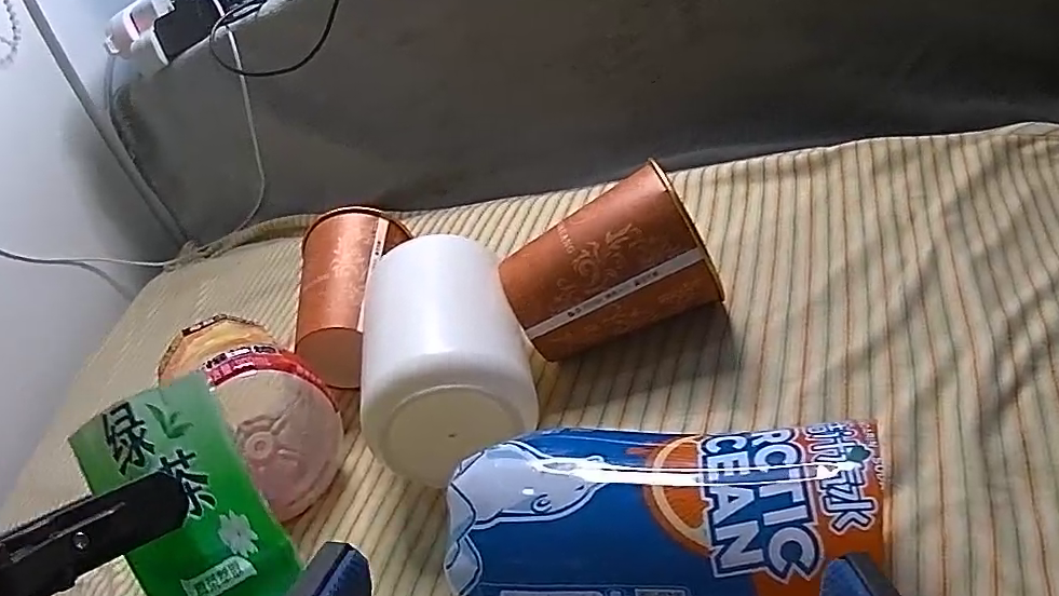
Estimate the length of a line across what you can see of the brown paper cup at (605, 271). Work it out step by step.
True size: about 5.7 cm
Opposite edges: (574, 213), (637, 329)
Size in pixels = sqrt((637 - 574)^2 + (329 - 213)^2) = 132 px
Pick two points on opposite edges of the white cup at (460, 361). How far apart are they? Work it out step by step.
True size: about 6.6 cm
Opposite edges: (363, 361), (529, 361)
Size in pixels = 529 - 363 = 166 px
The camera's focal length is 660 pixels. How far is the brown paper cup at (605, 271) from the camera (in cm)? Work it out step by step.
Depth = focal length * true size / size in pixels = 660 * 5.7 / 132 = 28.5 cm
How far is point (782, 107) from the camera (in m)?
0.401
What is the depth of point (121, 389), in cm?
45.2
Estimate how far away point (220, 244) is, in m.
0.584
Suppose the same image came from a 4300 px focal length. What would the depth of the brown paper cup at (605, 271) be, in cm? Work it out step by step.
Depth = focal length * true size / size in pixels = 4300 * 5.7 / 132 = 185.7 cm
